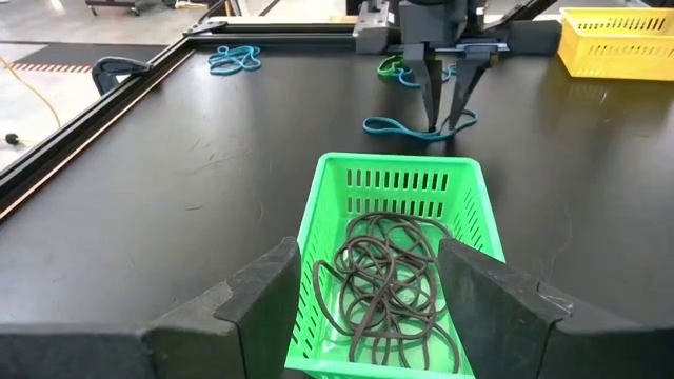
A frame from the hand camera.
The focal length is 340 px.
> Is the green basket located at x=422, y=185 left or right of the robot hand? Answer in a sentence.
The side of the gripper that the green basket located at x=422, y=185 is on is the right.
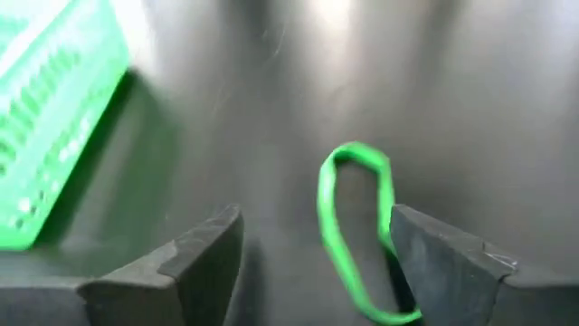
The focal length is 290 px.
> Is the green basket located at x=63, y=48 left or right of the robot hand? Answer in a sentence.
The side of the gripper that the green basket located at x=63, y=48 is on is the left.
